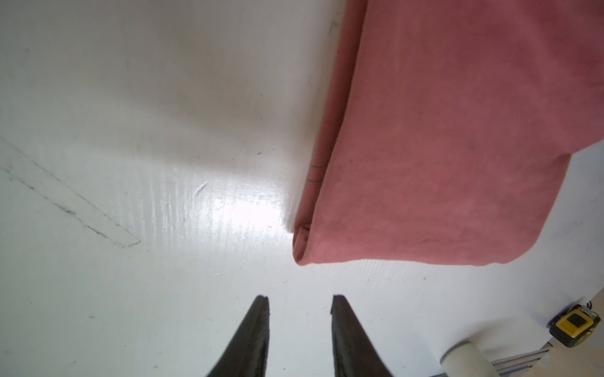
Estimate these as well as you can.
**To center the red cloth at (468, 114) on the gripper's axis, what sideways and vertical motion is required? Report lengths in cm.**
10.8 cm to the right and 6.7 cm up

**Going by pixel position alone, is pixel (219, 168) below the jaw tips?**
no

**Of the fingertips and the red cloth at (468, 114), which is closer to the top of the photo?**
the red cloth at (468, 114)

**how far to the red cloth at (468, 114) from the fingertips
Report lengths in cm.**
about 14.8 cm

